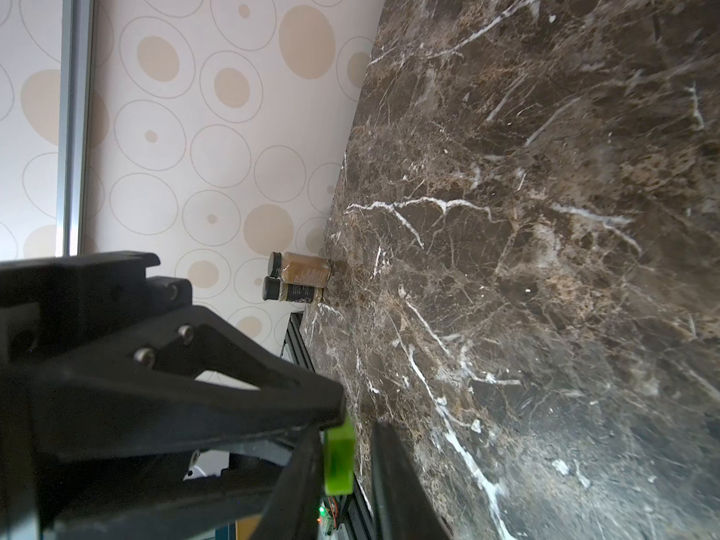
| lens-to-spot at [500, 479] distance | 22.6 cm |
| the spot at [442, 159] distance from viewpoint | 32.8 cm |
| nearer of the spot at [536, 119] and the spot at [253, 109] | The spot at [536, 119] |
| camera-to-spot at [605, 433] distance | 17.7 cm |
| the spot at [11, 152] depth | 43.6 cm |
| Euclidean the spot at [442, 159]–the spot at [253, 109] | 39.4 cm |
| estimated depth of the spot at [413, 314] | 33.5 cm |
